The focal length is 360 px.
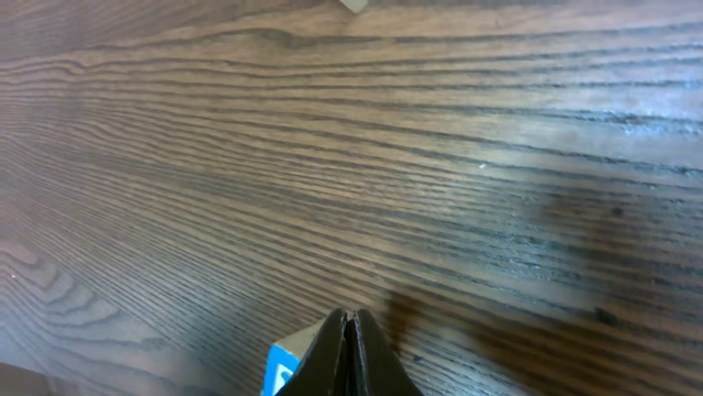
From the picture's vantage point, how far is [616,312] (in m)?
0.087

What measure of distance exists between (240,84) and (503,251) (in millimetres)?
130

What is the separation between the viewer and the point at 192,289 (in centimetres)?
17.6

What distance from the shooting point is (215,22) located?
0.569 ft

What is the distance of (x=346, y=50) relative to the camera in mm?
132

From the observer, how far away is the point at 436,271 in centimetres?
11.1

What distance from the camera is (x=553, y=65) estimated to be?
9.6 cm

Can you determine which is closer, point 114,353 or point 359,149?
point 359,149

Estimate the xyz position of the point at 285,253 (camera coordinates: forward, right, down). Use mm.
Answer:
(144, -26, 23)

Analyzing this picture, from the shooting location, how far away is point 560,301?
0.093m

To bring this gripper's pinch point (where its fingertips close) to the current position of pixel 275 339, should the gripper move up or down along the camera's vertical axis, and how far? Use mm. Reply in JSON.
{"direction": "down", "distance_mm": 24}

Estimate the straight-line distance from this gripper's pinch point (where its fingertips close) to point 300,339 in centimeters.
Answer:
2.9

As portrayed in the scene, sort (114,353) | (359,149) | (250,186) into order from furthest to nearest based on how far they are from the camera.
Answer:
(114,353) > (250,186) > (359,149)

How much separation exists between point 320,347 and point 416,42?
0.097m

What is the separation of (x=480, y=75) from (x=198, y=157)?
0.444 ft

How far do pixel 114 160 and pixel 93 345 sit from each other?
12.2cm

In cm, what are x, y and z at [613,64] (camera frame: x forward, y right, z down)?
(8.8, 6.6, -3.3)

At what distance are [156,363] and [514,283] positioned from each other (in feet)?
0.616

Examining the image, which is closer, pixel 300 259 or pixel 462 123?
pixel 462 123

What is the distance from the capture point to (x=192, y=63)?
18.2cm

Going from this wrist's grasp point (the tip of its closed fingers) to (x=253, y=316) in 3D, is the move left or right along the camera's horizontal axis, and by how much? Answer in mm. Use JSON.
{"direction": "left", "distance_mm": 41}

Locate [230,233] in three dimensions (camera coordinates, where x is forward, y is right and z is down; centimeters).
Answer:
(16.2, -5.4, 1.7)

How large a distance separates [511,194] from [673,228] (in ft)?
0.117

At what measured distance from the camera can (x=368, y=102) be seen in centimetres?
12.6

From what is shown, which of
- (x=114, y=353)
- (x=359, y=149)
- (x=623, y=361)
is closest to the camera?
(x=623, y=361)

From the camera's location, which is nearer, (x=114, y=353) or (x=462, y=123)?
(x=462, y=123)

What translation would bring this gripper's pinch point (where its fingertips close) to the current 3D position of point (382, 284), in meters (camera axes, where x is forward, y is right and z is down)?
(0.026, 0.012, -0.005)
